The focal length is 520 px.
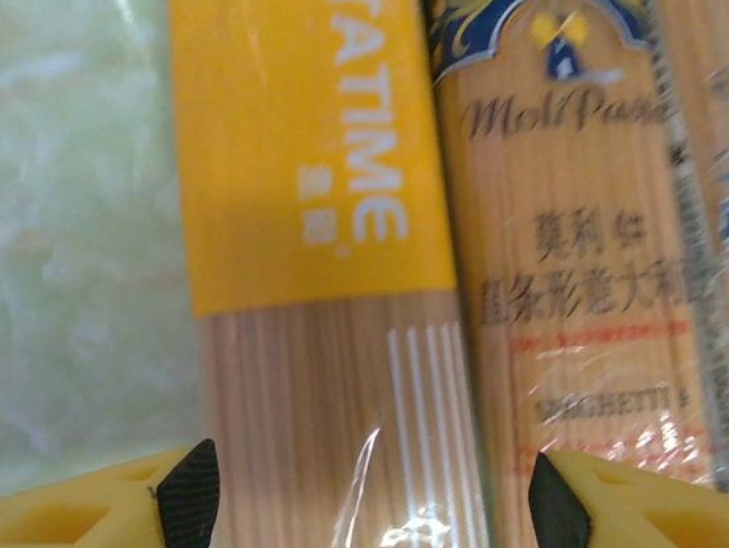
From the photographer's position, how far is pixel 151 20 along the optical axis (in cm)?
17.9

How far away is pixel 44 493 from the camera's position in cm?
7.1

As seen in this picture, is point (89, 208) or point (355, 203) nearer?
point (355, 203)

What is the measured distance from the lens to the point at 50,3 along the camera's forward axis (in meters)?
0.176

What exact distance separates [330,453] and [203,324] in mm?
51

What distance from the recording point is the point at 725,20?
16.2 cm

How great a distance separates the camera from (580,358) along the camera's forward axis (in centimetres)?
15.0

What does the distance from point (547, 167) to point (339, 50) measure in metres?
0.071

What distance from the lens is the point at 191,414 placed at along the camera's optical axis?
16.4 centimetres

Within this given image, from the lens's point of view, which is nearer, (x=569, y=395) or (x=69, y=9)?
(x=569, y=395)

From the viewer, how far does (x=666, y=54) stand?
0.167 metres

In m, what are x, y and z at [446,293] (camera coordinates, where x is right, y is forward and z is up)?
(0.024, 0.152, -0.006)

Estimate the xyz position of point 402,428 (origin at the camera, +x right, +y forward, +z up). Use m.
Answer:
(0.010, 0.141, -0.042)

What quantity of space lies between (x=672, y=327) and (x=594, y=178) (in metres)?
0.050

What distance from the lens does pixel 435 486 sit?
0.140 m

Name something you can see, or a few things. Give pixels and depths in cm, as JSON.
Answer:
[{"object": "yellow pack", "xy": [316, 228], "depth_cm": 14.6}]

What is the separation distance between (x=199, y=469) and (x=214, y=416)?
0.065m

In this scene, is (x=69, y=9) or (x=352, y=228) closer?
(x=352, y=228)
